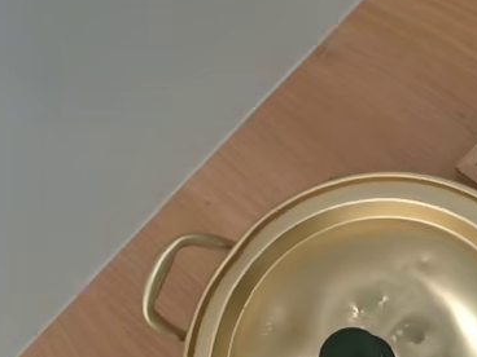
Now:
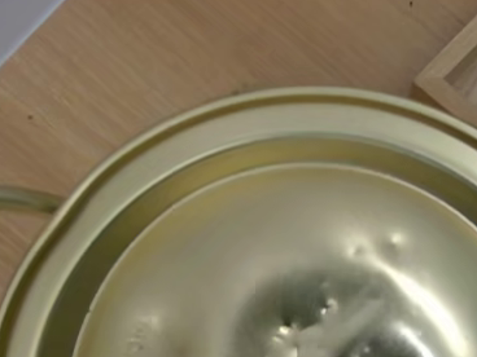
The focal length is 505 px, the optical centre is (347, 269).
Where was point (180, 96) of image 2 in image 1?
[303, 185]
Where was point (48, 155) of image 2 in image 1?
[217, 226]
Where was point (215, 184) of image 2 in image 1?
[320, 230]
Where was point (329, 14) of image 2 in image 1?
[403, 127]
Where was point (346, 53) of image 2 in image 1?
[414, 151]
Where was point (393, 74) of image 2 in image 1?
[447, 163]
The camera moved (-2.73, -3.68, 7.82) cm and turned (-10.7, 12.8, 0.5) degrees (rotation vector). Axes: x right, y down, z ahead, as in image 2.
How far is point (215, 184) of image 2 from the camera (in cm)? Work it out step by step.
Same point in image 1: (320, 230)
Lens distortion: small
Without the rotation = (320, 230) rotated by (10.7, -12.8, -0.5) degrees = (199, 129)
Disparity in y = 129 - 184 = -55 px
Pixels from centre = 129 - 269 = -140 px
Depth = (focal length × move down - pixels from centre × move ahead) / disparity = (505 × (-3.68) - (-140) × 7.82) / (-55) = (-1858.4 - (-1094.8)) / (-55) = -763.6 / (-55) = 13.9 cm
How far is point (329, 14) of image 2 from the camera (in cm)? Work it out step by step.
Same point in image 1: (403, 127)
Lens distortion: small
Without the rotation = (403, 127) rotated by (10.7, -12.8, -0.5) degrees = (288, 18)
Disparity in x = 288 - 329 = -41 px
Pixels from centre = 288 - 347 = -59 px
Depth = (focal length × move right - pixels from centre × move ahead) / disparity = (505 × (-2.73) - (-59) × 7.82) / (-41) = (-1378.65 - (-461.38)) / (-41) = -917.27 / (-41) = 22.4 cm
